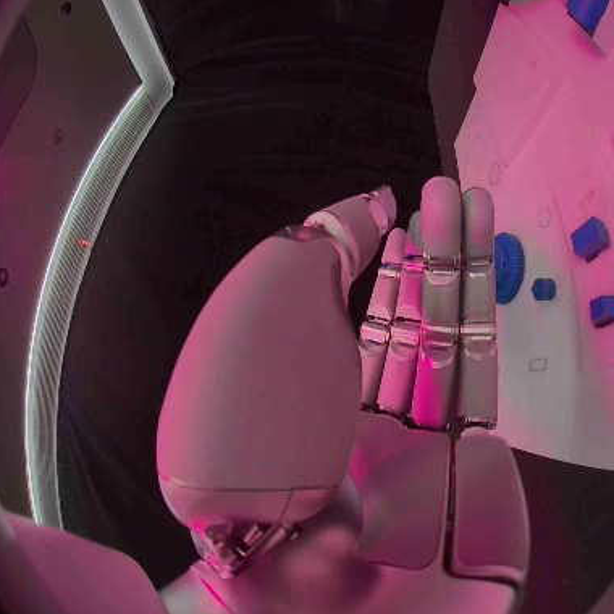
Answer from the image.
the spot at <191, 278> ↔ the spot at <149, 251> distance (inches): 11
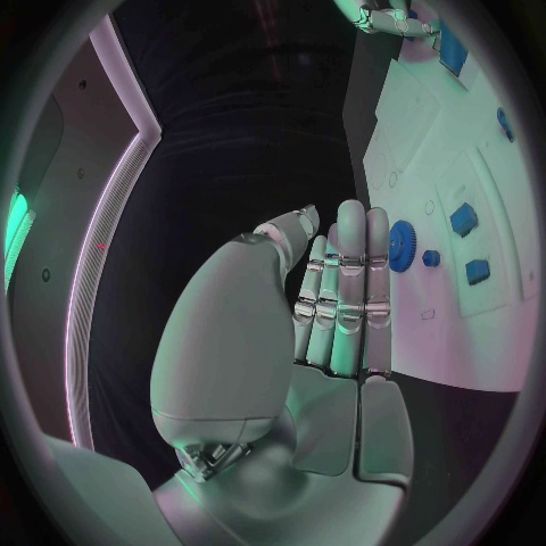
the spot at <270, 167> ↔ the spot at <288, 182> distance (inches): 5
